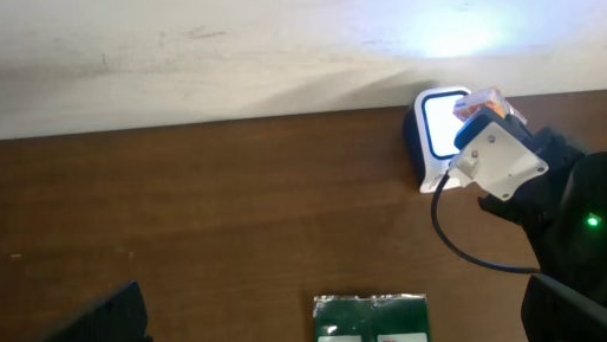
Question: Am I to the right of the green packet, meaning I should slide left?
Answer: nope

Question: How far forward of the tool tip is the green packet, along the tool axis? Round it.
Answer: roughly 24 cm

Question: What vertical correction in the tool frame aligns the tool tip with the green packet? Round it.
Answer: down: 31 cm

